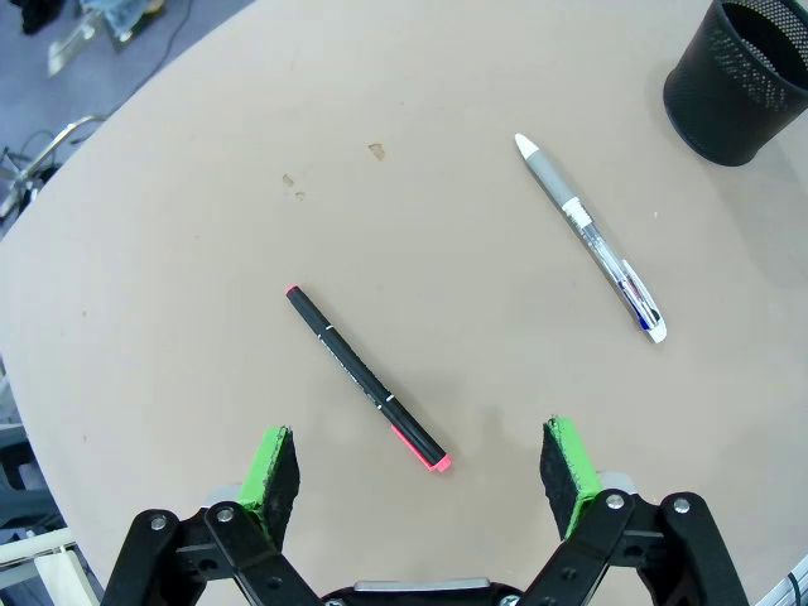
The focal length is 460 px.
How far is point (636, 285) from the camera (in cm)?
22.9
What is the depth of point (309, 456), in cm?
25.1
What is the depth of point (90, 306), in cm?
28.8
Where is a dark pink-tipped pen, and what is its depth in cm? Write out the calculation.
Pixel: (360, 375)
Opposite edges: (286, 291), (445, 470)
Size in the image = sqrt((445 - 286)^2 + (470 - 291)^2) = 239 px
True size: about 13.3 cm
Distance from the camera = focal length * true size / size in the image = 460 * 13.3 / 239 = 25.6 cm
